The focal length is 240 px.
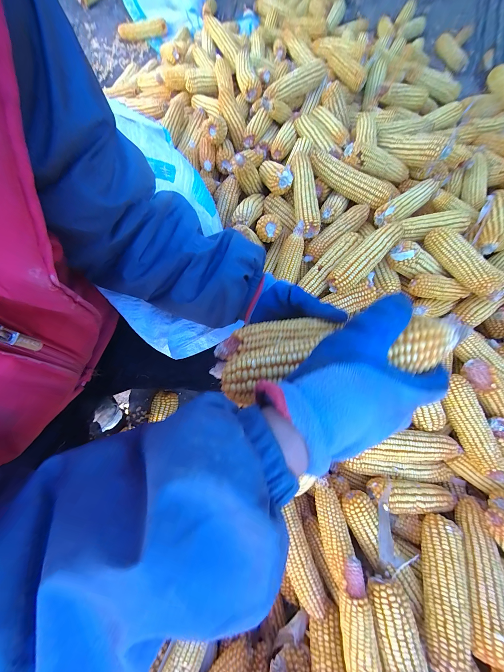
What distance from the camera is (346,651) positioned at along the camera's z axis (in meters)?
0.319

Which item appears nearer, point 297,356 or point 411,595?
point 297,356

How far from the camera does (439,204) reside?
55.9 cm

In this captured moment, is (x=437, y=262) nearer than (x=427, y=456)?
No

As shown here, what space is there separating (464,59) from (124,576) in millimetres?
1594

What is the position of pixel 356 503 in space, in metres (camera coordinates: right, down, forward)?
(0.178, 0.287, 0.409)

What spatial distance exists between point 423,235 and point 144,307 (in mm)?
591

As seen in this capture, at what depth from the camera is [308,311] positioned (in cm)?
28.4

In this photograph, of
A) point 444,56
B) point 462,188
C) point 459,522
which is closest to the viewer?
point 459,522

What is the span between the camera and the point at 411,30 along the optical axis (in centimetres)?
88.6

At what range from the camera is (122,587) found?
0.290 ft

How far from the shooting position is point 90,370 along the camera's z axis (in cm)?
32.8

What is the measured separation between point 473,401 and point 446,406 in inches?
1.71

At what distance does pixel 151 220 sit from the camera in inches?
10.96

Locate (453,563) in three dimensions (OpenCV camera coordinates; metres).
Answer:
(0.309, 0.349, 0.367)

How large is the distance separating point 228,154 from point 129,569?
795 mm

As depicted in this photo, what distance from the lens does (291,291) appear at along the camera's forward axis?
0.298 m

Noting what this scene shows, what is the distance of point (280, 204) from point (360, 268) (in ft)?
0.920

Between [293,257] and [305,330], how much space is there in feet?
1.076

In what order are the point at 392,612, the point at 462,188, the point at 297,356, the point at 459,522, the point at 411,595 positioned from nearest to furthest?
1. the point at 297,356
2. the point at 392,612
3. the point at 411,595
4. the point at 459,522
5. the point at 462,188

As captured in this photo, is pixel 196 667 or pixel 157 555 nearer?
pixel 157 555

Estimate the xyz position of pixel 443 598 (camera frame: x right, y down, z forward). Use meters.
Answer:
(0.274, 0.375, 0.342)

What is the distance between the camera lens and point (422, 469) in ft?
1.518
